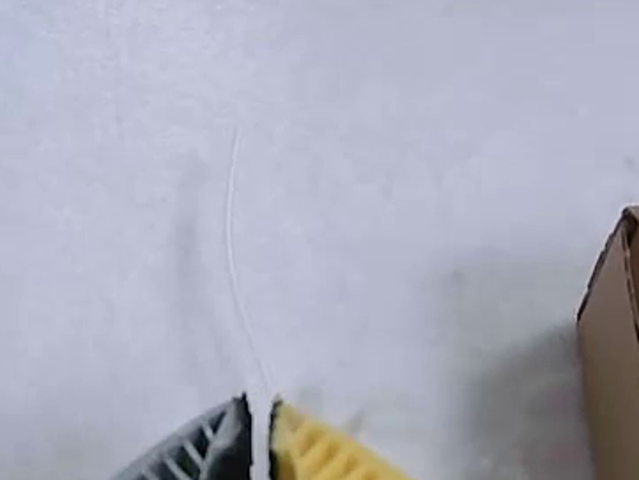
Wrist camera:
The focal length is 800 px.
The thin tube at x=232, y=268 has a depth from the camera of 8.7 inches.
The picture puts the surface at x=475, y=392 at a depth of 7.9 inches.
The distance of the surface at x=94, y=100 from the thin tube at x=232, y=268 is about 3.0 inches.
